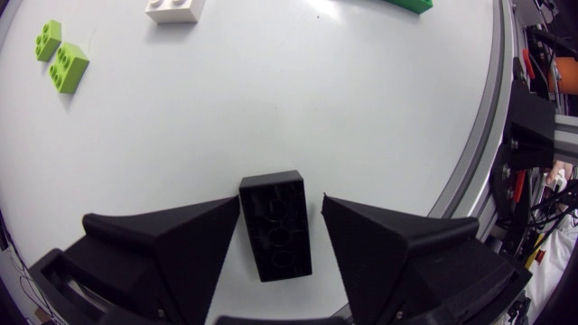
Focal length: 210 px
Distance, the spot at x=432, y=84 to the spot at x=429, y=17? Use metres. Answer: About 0.064 m apart.
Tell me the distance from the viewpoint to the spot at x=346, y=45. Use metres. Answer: 0.113 m from the camera.
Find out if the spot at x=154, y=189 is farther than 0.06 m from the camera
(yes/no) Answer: yes
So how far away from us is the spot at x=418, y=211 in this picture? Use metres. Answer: Estimated at 0.133 m.
